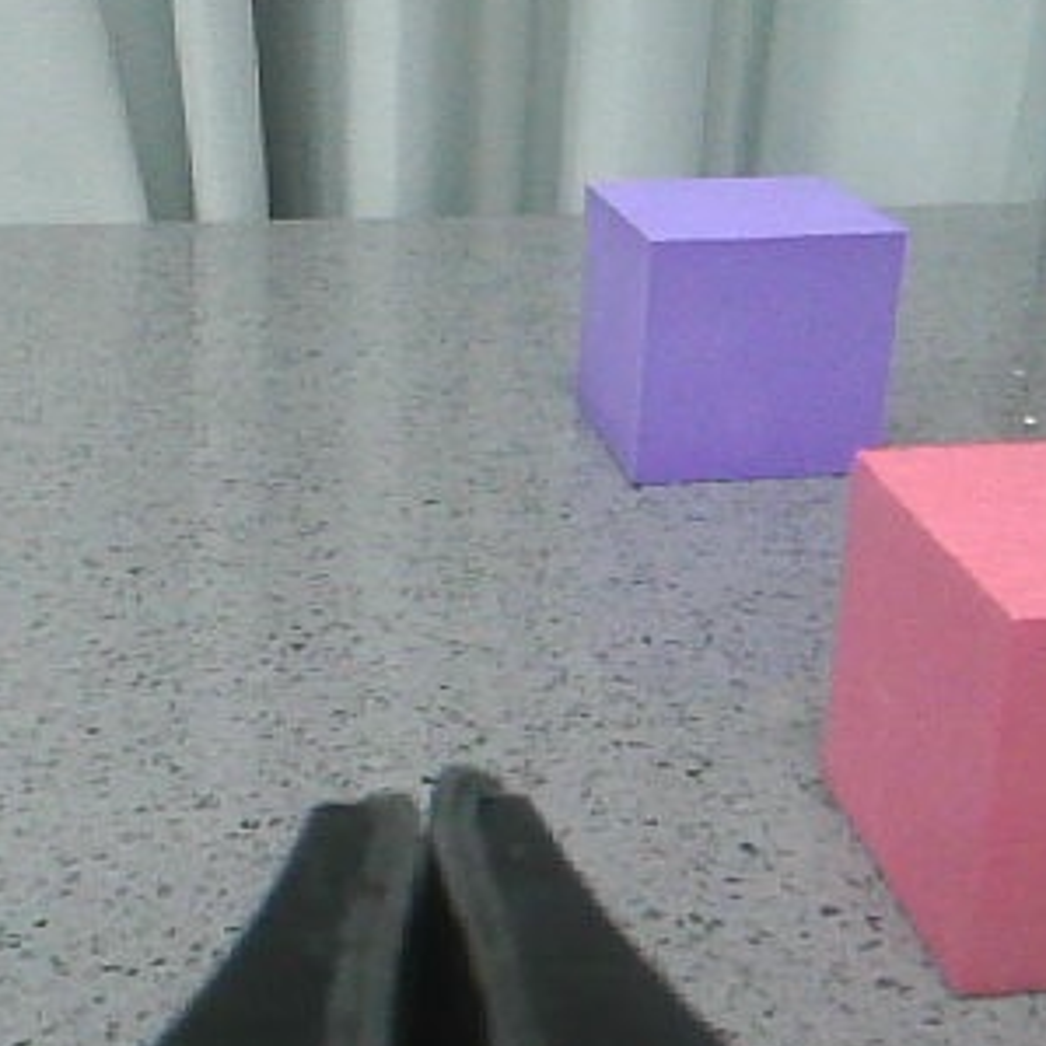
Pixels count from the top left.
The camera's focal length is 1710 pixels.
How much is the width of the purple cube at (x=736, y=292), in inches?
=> 3.1 inches
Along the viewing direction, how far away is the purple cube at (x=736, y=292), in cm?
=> 39.0 centimeters
